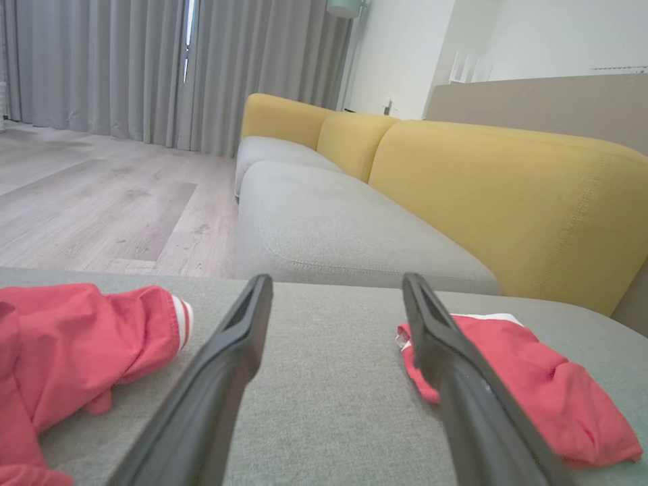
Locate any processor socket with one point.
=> I'd need a view that shows the processor socket, and this one doesn't.
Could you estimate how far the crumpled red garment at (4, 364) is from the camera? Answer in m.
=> About 0.15 metres.
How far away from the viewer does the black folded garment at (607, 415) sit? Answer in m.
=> The camera can't see the black folded garment from here.
